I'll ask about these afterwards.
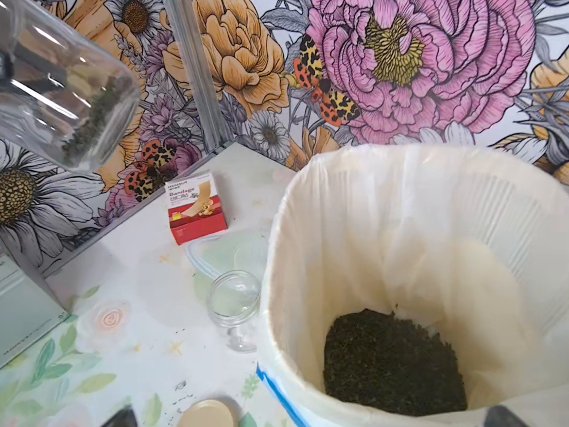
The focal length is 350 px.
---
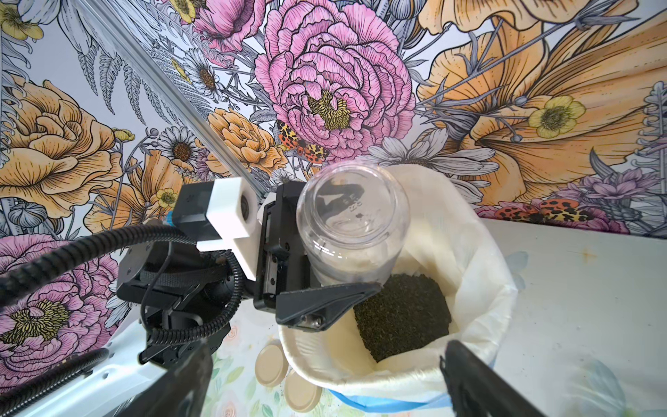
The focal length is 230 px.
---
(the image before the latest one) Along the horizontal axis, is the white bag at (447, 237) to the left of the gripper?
No.
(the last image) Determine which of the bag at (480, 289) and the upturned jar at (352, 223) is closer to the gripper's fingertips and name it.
The upturned jar.
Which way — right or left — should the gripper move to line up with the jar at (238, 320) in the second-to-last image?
Left.
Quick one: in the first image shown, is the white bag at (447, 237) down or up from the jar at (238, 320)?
Up.
